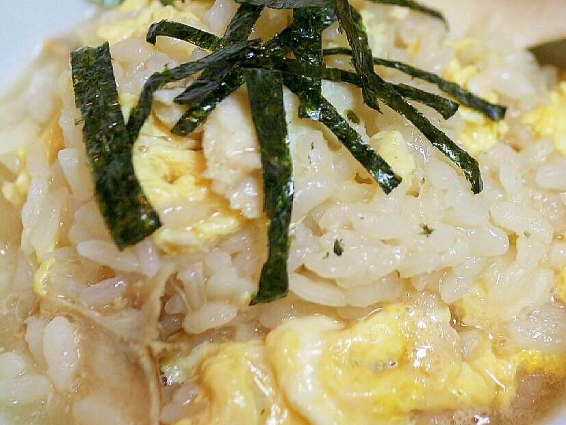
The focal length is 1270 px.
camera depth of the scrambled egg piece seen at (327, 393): 0.161 metres
